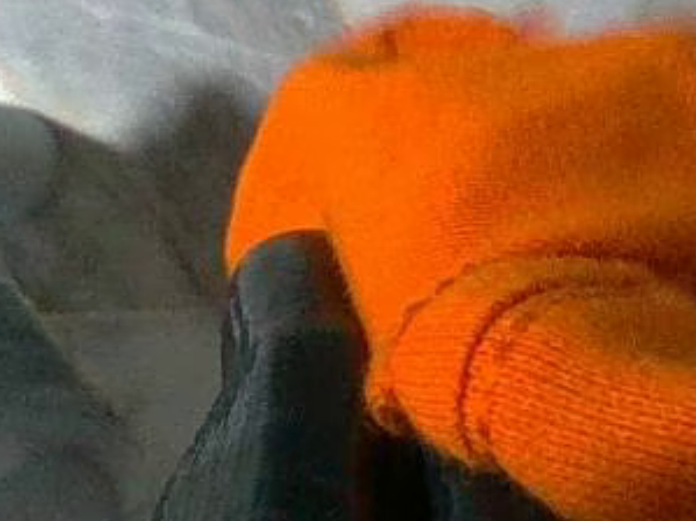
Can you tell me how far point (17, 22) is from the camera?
700mm

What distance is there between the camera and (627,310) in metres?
0.060

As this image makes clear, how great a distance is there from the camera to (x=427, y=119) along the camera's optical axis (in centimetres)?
7.5

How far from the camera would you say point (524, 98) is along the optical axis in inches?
2.91

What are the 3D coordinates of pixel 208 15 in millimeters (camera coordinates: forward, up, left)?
(688, 181, 104)

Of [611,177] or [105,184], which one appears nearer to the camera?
[611,177]

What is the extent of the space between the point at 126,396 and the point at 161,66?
245mm

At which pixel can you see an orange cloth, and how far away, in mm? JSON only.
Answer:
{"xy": [538, 287], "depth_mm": 61}

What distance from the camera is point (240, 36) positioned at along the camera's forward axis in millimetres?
685

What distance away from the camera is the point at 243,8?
68.6cm

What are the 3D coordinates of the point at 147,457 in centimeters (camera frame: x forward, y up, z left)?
(68.1, -14.4, 14.6)

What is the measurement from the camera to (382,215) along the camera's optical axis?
0.071 m

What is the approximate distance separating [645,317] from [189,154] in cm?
64.2

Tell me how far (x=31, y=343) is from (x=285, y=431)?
2.229 feet

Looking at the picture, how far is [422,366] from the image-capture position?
60mm

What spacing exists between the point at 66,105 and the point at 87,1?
8.1 cm

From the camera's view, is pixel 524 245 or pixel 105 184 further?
pixel 105 184
